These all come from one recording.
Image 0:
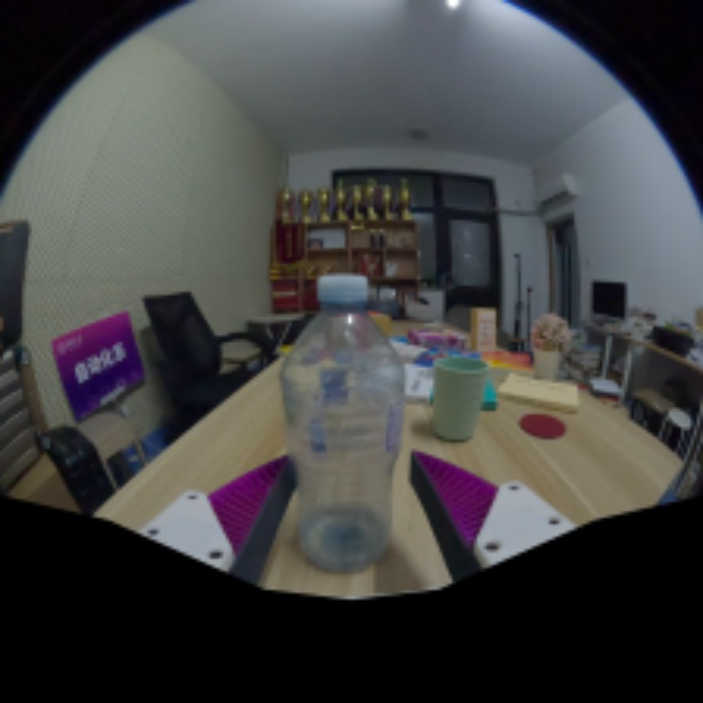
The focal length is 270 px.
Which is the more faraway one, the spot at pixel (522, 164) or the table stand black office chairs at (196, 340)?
The spot at pixel (522, 164) is more distant.

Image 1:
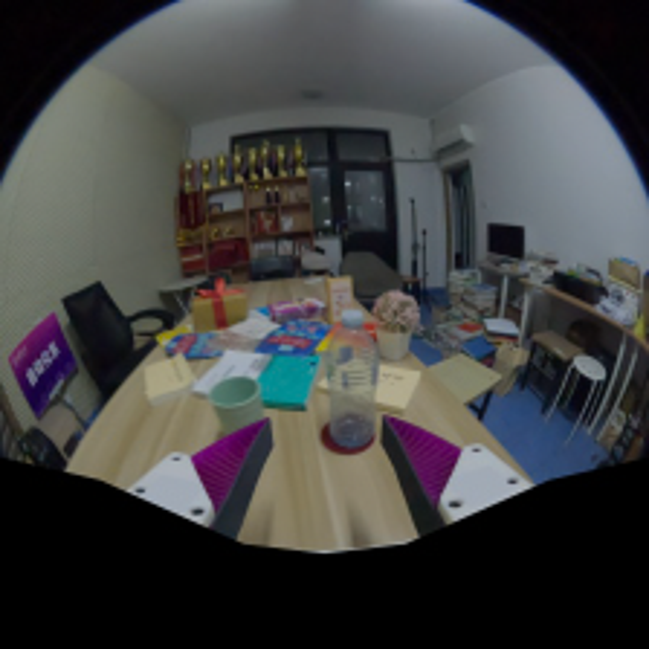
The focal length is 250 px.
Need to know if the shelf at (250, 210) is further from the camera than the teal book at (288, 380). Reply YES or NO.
YES

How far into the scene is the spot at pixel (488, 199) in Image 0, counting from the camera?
3.12 m.

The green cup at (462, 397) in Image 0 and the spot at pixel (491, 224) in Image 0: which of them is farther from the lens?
Farther: the spot at pixel (491, 224) in Image 0

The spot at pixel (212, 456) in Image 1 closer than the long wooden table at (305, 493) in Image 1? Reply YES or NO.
YES

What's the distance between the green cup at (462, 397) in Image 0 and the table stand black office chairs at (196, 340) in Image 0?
My estimate is 1.56 m.

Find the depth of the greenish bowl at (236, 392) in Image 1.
Roughly 0.39 m.

